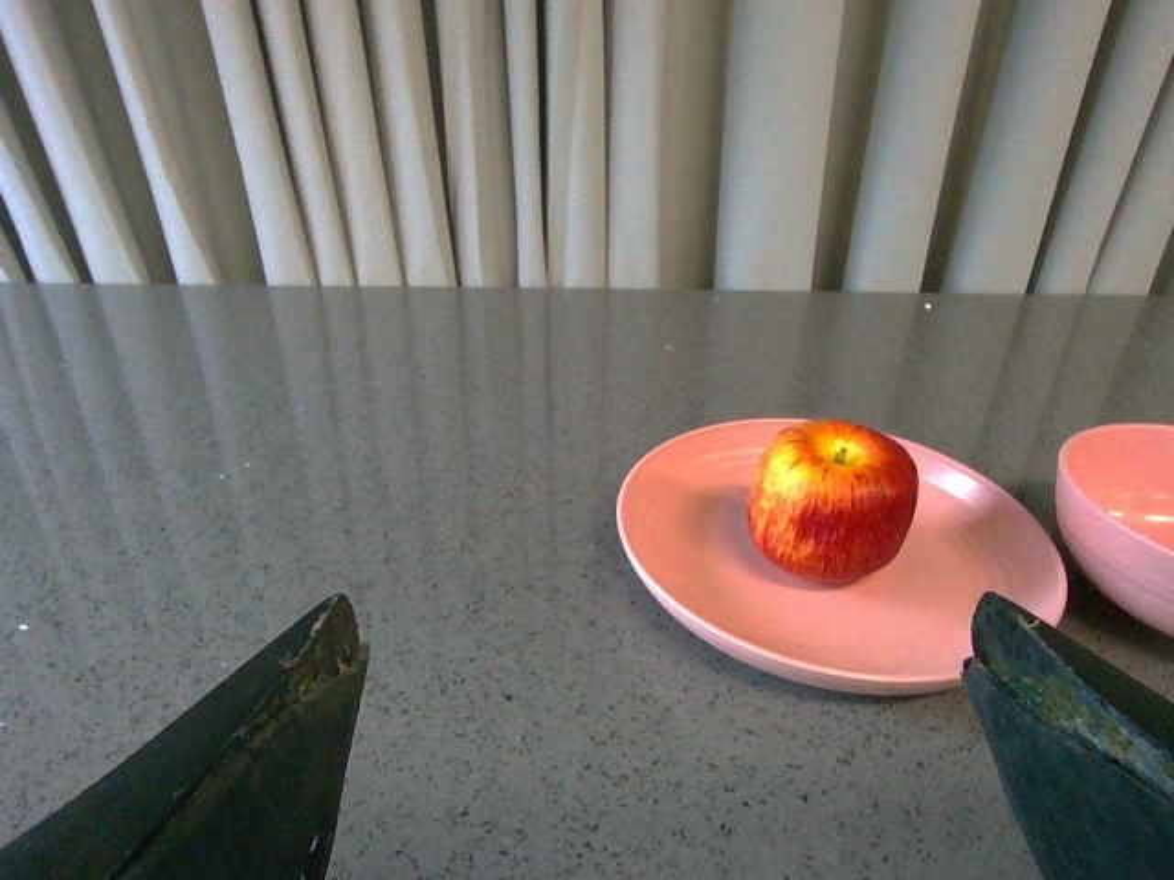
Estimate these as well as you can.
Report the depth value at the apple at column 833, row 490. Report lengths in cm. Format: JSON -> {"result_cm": 29.5}
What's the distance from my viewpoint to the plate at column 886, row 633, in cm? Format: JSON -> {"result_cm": 30.2}
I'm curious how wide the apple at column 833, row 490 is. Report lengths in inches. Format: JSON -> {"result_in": 2.7}
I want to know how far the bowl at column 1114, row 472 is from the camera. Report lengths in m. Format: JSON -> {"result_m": 0.363}
